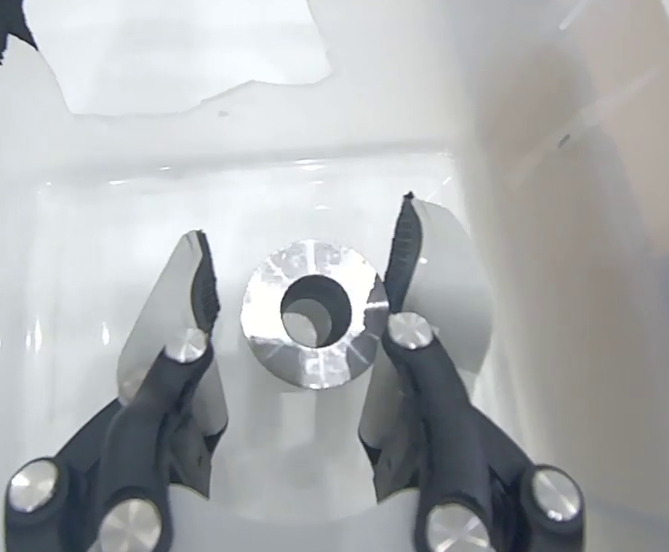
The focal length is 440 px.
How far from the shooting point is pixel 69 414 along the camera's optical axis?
0.482 feet

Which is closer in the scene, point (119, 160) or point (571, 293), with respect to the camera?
point (571, 293)

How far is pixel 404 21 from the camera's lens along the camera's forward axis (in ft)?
0.354

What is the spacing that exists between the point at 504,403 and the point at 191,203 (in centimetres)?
13.9

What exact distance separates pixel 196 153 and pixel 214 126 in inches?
0.78

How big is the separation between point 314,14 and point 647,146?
0.277 ft

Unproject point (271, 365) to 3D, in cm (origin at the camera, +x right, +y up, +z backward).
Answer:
(-1.7, -2.2, -11.1)

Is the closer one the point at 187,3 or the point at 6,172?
the point at 187,3

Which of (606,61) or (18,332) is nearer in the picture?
(606,61)

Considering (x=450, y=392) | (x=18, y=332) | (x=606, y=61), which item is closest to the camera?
(x=450, y=392)

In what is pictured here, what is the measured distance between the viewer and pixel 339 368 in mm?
112

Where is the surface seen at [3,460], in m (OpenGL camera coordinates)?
(-0.112, -0.063, -0.142)

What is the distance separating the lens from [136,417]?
7.5 cm

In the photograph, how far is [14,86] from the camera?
0.110 meters

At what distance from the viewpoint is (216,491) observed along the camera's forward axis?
0.490 feet

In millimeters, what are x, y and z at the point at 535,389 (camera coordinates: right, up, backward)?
(68, -39, -154)

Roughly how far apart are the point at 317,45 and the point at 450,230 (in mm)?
61

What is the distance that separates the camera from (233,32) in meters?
0.103

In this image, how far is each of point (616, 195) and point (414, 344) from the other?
66 millimetres

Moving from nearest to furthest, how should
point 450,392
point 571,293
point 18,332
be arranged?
1. point 450,392
2. point 571,293
3. point 18,332

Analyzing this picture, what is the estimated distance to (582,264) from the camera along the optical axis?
12.3 centimetres

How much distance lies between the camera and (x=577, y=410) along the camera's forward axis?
0.133 m

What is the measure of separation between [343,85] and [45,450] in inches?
6.14
